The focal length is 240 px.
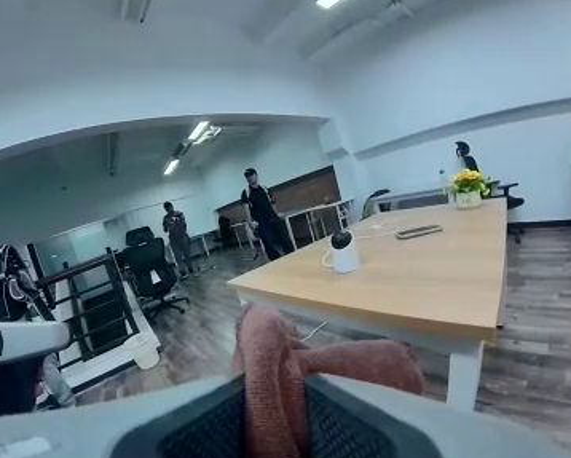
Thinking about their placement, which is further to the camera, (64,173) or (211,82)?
(64,173)

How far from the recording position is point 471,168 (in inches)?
88.85

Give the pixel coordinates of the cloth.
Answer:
(283, 393)

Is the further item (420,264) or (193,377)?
(193,377)

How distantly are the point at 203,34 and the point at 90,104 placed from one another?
1615 mm

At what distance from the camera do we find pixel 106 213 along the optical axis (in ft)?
15.934

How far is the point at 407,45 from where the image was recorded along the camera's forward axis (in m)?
2.697

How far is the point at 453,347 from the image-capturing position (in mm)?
313

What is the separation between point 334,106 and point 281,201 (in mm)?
2433

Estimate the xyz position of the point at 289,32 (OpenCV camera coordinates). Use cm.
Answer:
(6.4, -279.5, 295.8)

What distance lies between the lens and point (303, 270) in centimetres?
77.0

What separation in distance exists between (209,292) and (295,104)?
3.013 m

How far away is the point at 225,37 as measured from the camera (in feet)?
8.641

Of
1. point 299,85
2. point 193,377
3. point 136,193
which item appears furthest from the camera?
point 136,193

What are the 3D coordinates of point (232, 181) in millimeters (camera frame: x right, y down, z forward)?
(-1319, -1200, 5881)

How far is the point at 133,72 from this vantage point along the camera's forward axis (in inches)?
76.56

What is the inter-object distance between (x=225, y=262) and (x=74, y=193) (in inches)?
153.42

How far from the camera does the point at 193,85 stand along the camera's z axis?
2.360 metres
